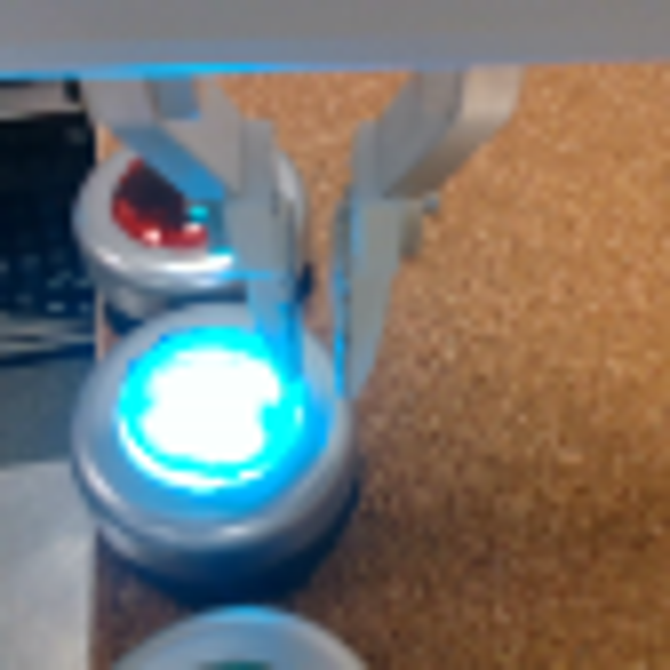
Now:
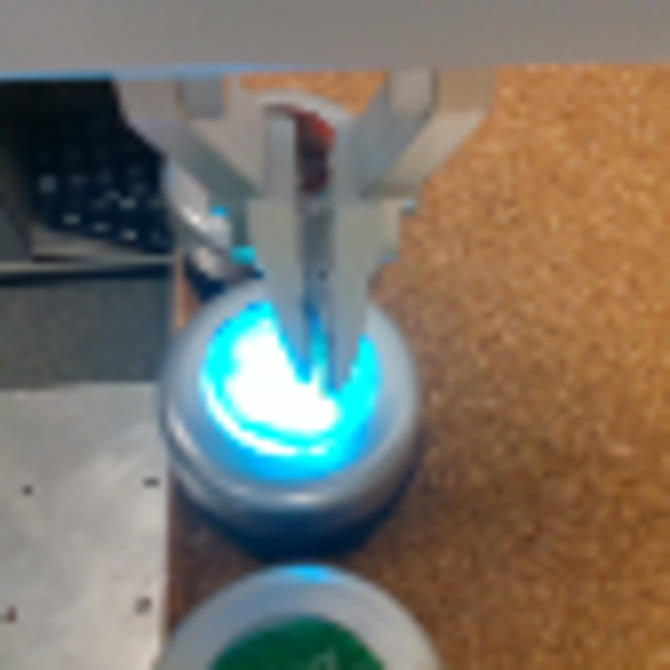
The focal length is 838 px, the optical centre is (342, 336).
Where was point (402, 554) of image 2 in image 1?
[349, 588]
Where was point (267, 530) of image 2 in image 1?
[195, 572]
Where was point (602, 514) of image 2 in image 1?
[557, 526]
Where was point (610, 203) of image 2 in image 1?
[541, 214]
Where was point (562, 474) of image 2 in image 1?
[512, 488]
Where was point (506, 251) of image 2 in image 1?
[440, 268]
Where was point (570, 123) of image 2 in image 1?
[496, 141]
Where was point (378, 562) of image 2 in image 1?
[324, 599]
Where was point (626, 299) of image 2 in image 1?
[565, 305]
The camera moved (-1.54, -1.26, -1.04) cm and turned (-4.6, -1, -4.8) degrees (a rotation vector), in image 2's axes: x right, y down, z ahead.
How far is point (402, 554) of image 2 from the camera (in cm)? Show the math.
Same point in image 1: (349, 588)
Lens distortion: small
Corrected for the turn = (349, 588) rotated by (4.6, 1, 4.8) degrees = (345, 517)
Shift in x = 345 − 402 = -57 px
Pixels from centre = 345 − 342 = 3 px
Depth = (focal length × move right − pixels from centre × move ahead) ÷ shift = (838 × (-1.54) − 3 × (-1.04)) ÷ (-57) = (-1290.52 − (-3.12)) ÷ (-57) = -1287.4 ÷ (-57) = 22.6 cm
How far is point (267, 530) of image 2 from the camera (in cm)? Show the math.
Same point in image 1: (195, 572)
Lens distortion: small
Corrected for the turn = (195, 572) rotated by (4.6, 1, 4.8) degrees = (197, 488)
Shift in x = 197 − 267 = -70 px
Pixels from centre = 197 − 342 = -145 px
Depth = (focal length × move right − pixels from centre × move ahead) ÷ shift = (838 × (-1.54) − (-145) × (-1.04)) ÷ (-70) = (-1290.52 − 150.8) ÷ (-70) = -1441.32 ÷ (-70) = 20.6 cm
